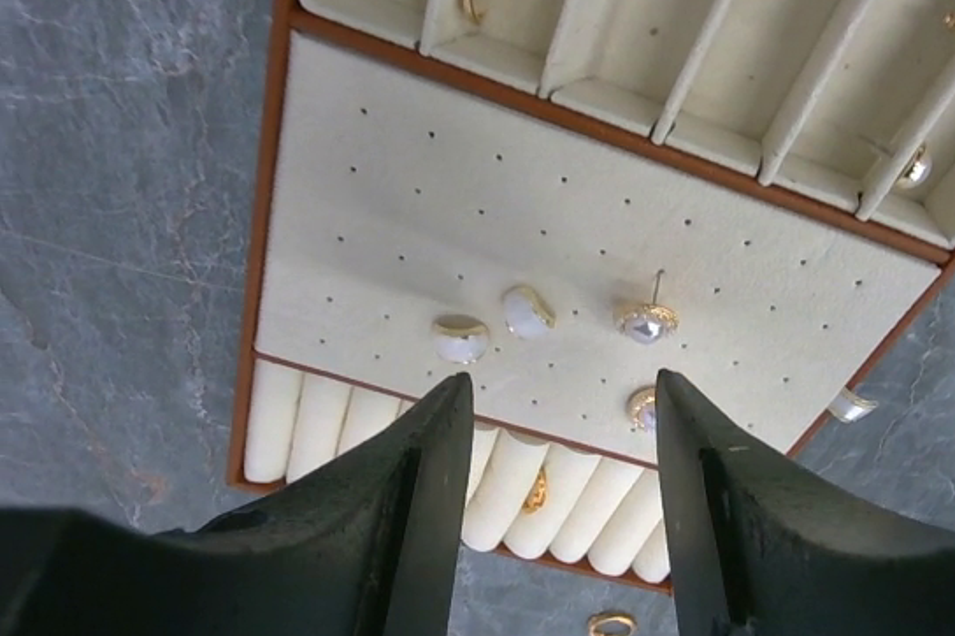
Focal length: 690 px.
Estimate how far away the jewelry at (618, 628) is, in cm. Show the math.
Actual span ≈ 2.1 cm
Edge pixels: (588, 628), (636, 628)
Span in pixels = 636 - 588 = 48 px
Distance from the camera = focal length × actual span / span in pixels = 690 × 2.1 / 48 = 30.2 cm
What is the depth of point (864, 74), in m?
0.147
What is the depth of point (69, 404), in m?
0.232
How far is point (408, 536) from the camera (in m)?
0.091
